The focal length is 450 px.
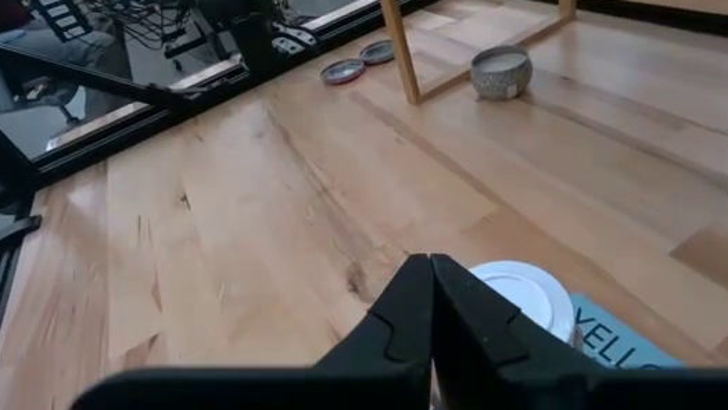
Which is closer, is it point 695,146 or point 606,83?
point 695,146

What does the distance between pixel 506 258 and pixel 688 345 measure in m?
0.113

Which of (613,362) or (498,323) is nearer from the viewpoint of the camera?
(498,323)

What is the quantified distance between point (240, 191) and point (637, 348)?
37.5 centimetres

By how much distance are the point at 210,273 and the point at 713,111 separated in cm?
44.1

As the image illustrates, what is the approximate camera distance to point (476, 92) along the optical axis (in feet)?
1.590

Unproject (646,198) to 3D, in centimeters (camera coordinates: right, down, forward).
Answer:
(20.0, -0.4, 30.7)

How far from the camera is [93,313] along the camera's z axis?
1.307ft

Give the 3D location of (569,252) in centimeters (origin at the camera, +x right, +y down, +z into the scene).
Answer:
(13.7, 3.2, 29.3)

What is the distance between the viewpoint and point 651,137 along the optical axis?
0.351 meters

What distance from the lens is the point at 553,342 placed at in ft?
0.202

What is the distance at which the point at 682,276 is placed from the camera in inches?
10.05

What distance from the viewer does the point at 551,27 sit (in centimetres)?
54.3

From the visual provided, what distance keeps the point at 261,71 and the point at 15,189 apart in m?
0.359

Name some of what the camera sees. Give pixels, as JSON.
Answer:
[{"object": "white-capped jar", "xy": [522, 299]}]

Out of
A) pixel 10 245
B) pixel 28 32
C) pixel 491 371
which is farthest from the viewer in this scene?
pixel 28 32

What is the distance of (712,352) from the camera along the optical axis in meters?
0.220

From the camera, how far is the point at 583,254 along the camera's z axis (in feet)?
0.947
